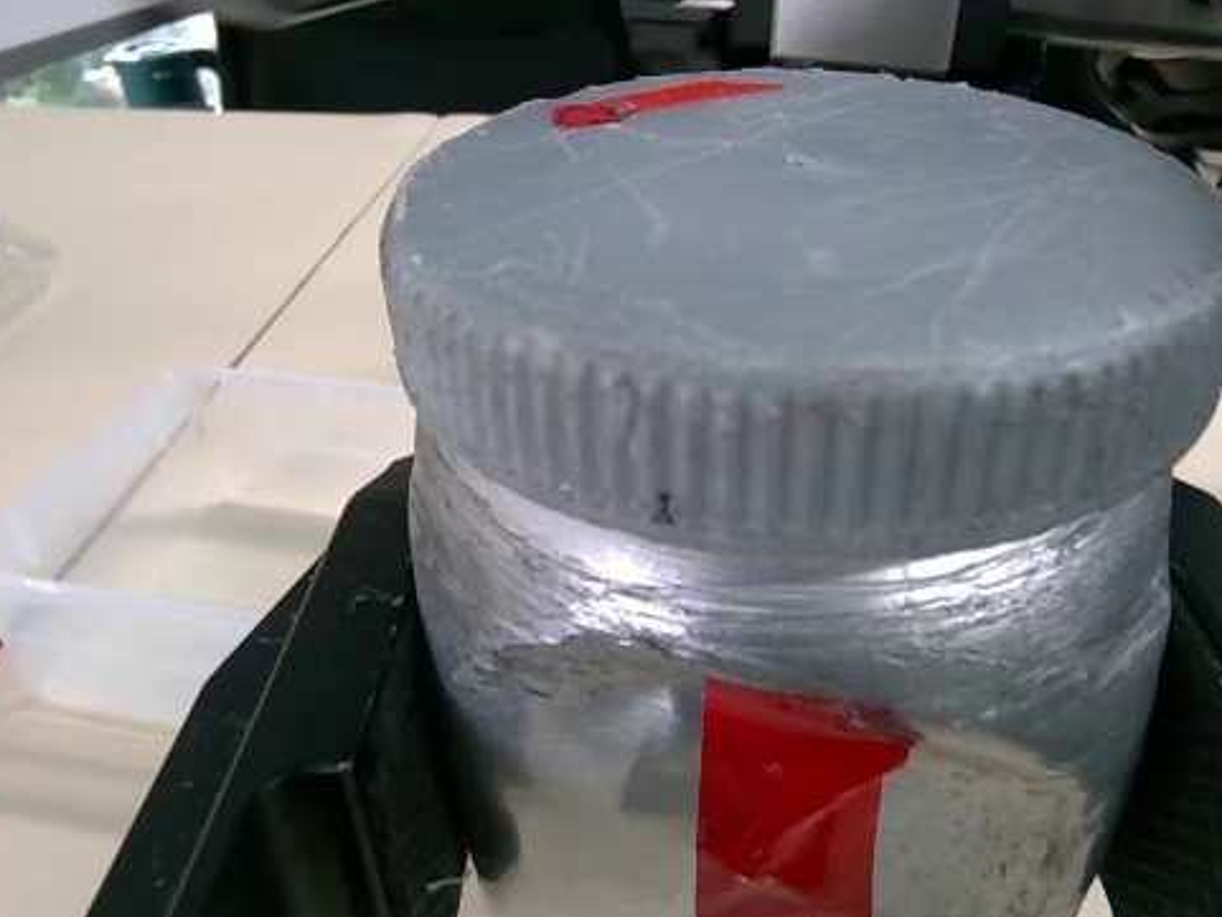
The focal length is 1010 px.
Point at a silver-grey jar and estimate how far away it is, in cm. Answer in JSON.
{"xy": [791, 791], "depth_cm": 5.8}
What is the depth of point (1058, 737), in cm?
6.0
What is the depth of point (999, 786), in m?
0.060
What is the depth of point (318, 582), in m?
0.070
